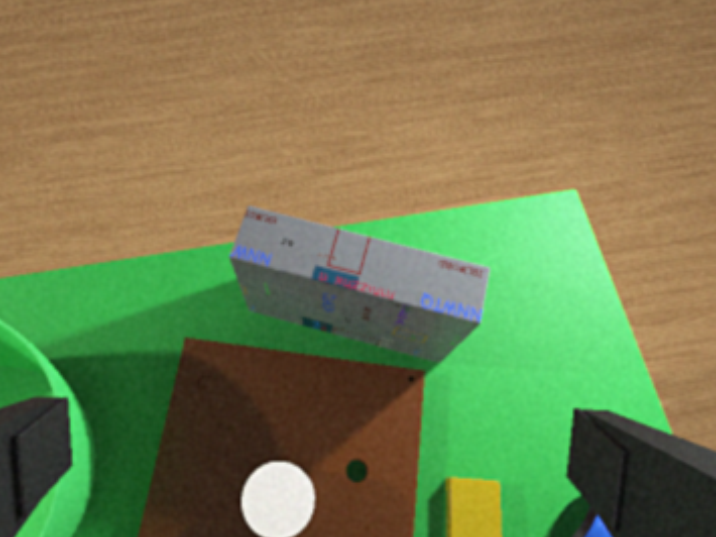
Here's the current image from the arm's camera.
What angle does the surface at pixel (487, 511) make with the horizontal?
0°
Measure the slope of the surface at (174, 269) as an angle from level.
0°
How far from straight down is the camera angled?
23°
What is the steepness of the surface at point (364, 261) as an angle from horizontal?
0°
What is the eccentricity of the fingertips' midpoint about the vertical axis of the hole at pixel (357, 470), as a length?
1.3 inches
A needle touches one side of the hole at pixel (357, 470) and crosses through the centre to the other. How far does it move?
0.7 inches
